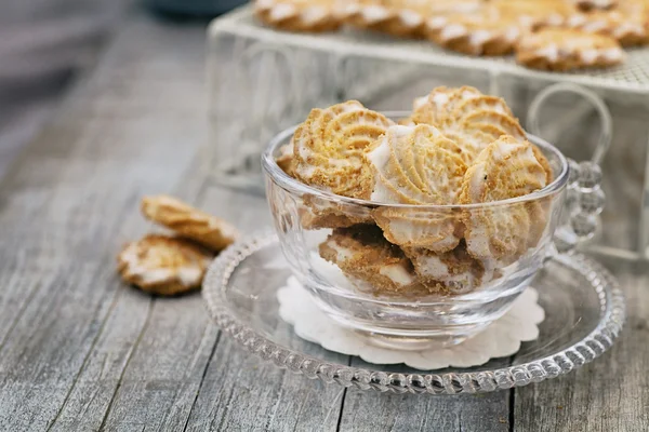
Need depth of the white paper doily at pixel x=426, y=359 from the camera. 50.2cm or so.
Estimate the camera's range to the white glazed cookie at pixel x=416, y=184. Maybe 47.2cm.
Tell me how far it is between the white paper doily at pixel x=426, y=359 and the ridged cookie at pixel x=501, y=185. I get 7.1cm.
Estimate depth: the ridged cookie at pixel x=501, y=185. It's roughly 47.5cm from the lens.
